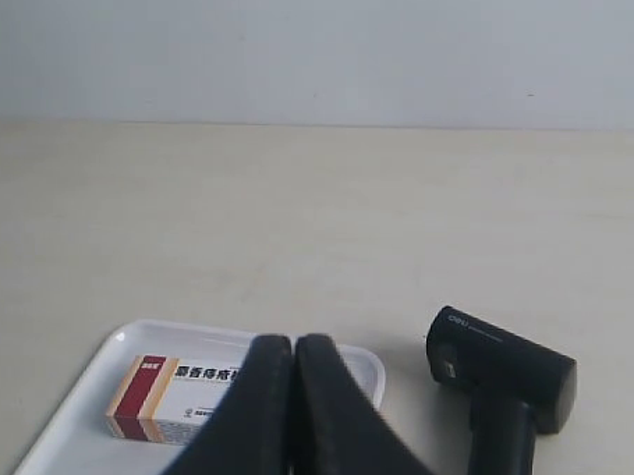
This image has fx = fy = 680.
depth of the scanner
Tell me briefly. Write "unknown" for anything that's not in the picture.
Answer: The depth is 45.8 centimetres.
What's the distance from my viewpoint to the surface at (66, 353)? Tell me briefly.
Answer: Roughly 63.1 centimetres from the viewpoint.
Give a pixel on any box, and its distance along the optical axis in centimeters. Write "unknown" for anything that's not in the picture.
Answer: (167, 401), 52.2 centimetres
